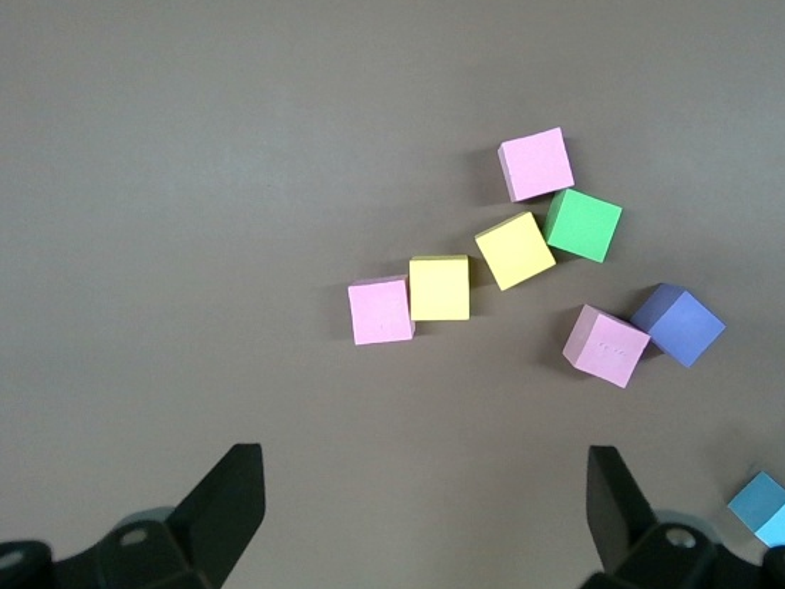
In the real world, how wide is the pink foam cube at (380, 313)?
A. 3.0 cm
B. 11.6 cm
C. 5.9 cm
C
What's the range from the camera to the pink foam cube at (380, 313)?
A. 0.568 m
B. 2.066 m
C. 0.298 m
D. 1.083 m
A
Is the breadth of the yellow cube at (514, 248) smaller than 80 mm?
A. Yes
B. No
A
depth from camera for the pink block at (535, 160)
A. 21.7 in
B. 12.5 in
A
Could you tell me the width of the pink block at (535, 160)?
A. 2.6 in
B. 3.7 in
A
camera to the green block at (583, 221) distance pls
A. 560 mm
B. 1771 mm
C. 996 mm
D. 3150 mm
A
